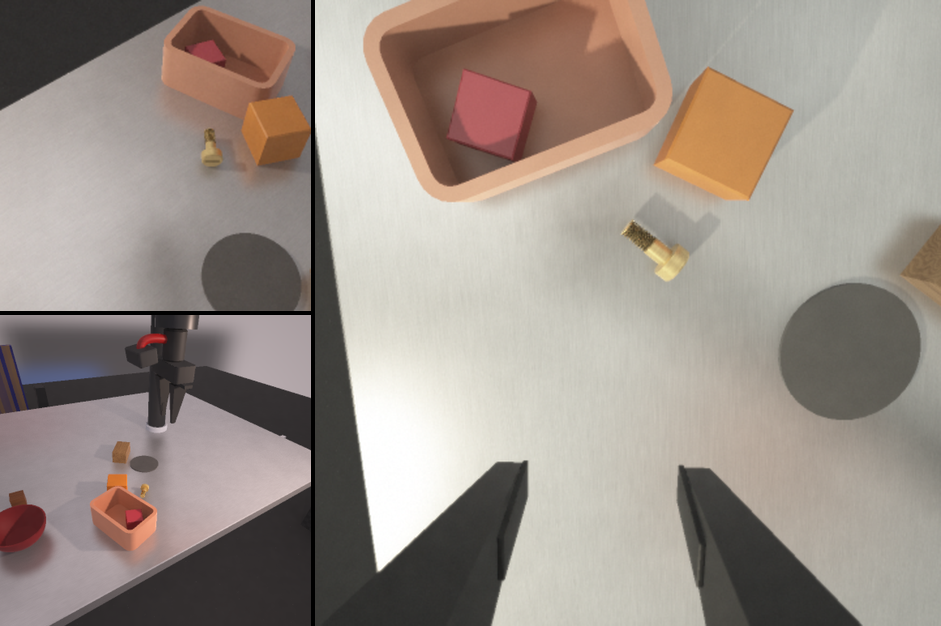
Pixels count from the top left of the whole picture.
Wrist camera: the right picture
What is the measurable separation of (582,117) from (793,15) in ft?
0.443

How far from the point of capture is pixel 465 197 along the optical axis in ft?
0.895

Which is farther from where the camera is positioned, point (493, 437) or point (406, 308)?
point (493, 437)

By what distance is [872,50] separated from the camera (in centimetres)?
32.9

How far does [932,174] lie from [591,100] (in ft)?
0.704

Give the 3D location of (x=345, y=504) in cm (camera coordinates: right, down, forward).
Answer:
(-68.3, 46.2, 127.4)

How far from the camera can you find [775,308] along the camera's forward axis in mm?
357

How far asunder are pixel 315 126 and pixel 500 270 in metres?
0.137

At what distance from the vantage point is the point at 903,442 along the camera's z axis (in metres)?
0.384

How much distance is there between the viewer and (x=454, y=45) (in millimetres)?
306

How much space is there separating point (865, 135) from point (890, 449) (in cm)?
21.0

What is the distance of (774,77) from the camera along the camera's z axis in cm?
32.8

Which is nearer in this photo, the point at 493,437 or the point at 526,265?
the point at 526,265

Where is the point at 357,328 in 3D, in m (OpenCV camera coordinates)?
(-0.173, 0.010, 0.338)

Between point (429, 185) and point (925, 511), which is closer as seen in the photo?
point (429, 185)

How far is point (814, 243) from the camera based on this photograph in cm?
35.0

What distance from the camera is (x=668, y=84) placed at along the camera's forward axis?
27.0cm
